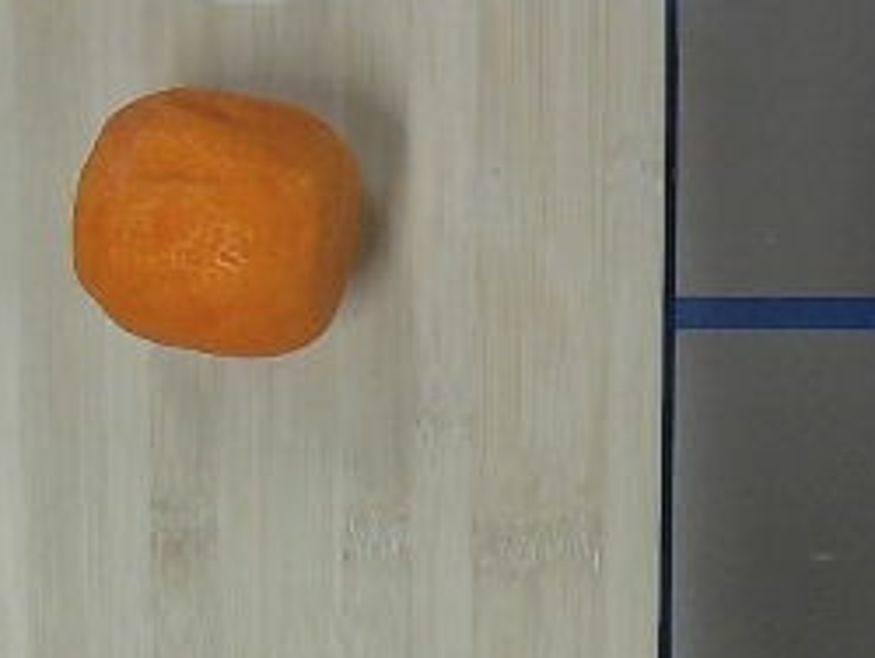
I want to know how far the orange is from the camera. From the lens, the orange is about 412 millimetres away.
How wide is the orange where the fingers would close on it? Side to side, the width of the orange is about 76 millimetres.
